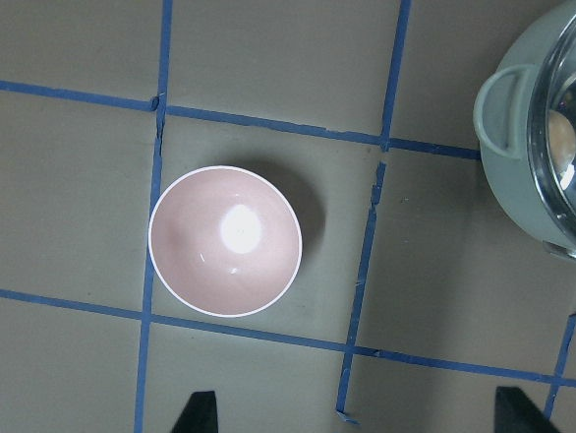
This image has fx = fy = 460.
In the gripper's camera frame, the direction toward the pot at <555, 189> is up.
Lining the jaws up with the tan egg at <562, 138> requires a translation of 20 centimeters to the right and 12 centimeters up.
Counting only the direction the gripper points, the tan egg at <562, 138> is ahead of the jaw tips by 25 centimeters.
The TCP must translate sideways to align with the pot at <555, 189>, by 17 centimeters to the right.
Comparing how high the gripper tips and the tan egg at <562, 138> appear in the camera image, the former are lower.
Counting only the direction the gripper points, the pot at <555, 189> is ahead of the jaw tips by 20 centimeters.
